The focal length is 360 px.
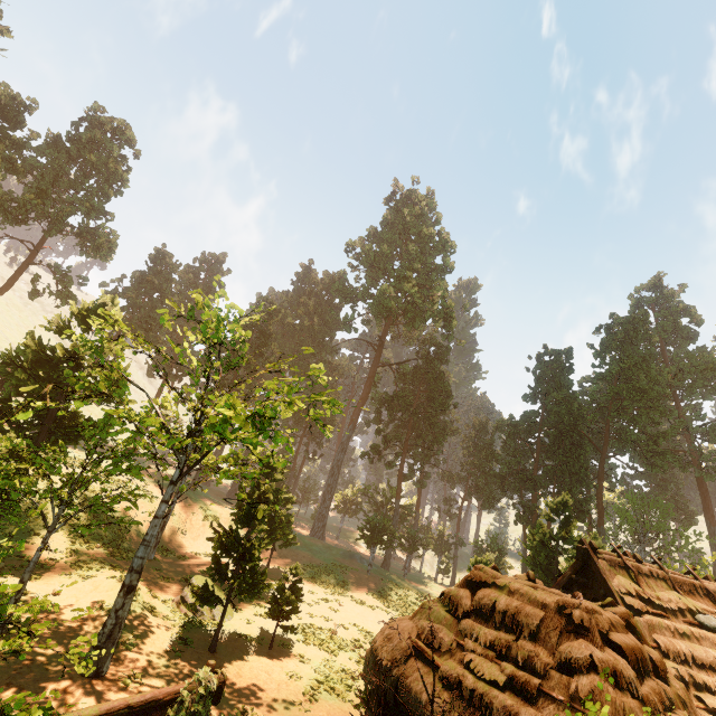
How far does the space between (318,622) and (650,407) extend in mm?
52182

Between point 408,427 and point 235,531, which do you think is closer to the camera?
point 235,531

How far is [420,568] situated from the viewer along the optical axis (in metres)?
52.0

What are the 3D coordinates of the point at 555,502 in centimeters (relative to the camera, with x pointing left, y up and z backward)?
(-1657, -1216, -3005)

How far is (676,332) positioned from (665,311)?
13.0 ft

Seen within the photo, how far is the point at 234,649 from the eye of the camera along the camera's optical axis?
52.9 ft

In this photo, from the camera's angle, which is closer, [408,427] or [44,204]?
[44,204]

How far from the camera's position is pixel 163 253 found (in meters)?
45.0

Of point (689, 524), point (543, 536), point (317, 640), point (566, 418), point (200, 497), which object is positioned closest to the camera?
point (317, 640)

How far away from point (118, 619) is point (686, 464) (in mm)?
64013

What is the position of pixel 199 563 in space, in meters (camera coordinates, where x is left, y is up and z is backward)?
(11.60, -15.04, -26.23)

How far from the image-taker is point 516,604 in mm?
9109

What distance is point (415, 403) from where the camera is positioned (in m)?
48.4

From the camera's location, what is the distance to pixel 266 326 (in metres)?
43.9

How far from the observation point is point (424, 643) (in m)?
9.33

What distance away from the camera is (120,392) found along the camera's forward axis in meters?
14.8

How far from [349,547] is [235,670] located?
37.2 metres

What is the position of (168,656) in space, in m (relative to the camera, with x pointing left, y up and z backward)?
(7.44, -11.70, -14.05)

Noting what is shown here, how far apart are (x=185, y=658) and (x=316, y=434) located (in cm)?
4145

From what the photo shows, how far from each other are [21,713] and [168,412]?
69.8 metres

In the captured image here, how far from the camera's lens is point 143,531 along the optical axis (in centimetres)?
2695

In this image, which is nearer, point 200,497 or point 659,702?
point 659,702

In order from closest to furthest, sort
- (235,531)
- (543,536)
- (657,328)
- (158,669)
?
(158,669)
(235,531)
(543,536)
(657,328)
